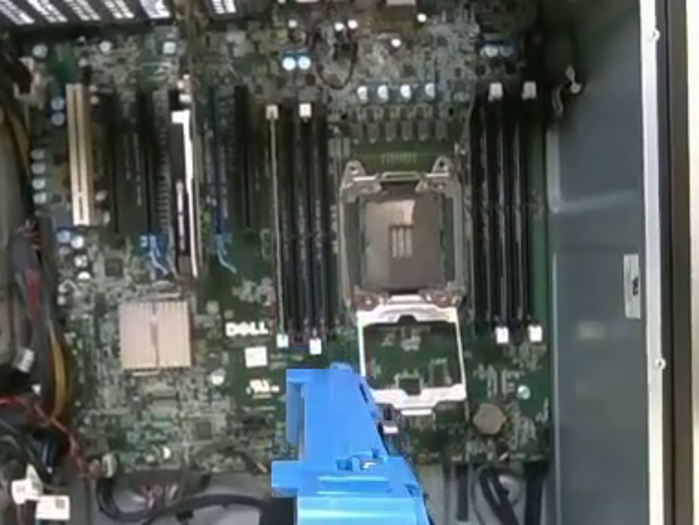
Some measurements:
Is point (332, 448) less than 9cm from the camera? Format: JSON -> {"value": false}
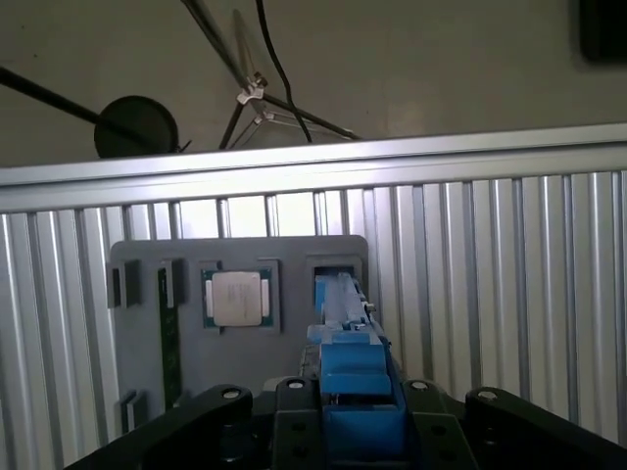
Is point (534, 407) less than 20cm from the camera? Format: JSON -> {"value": true}
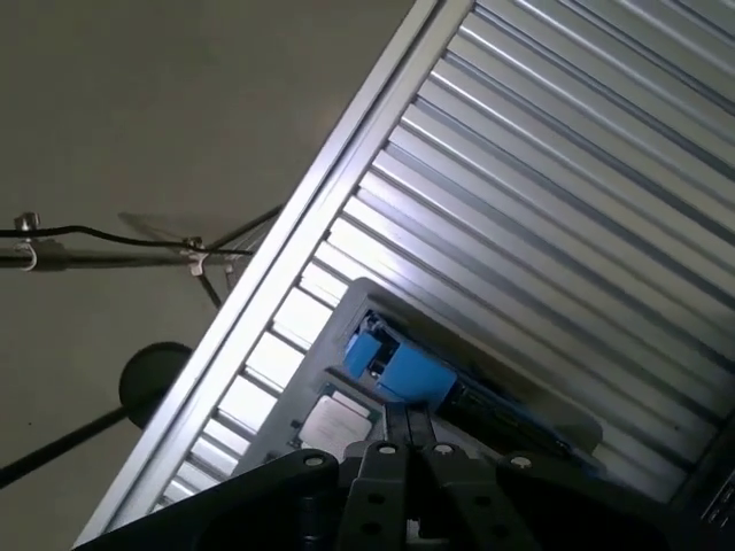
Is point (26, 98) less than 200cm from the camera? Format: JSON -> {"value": true}
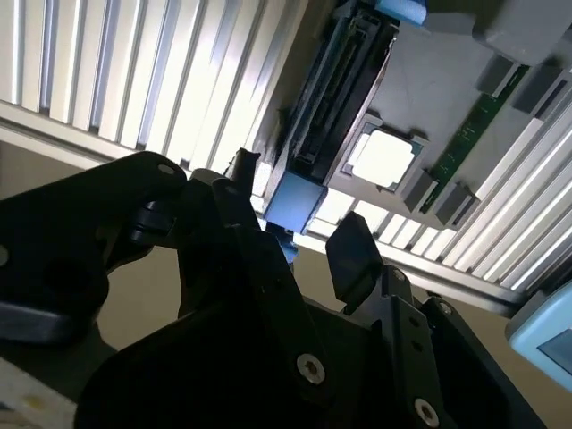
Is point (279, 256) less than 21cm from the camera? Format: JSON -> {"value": true}
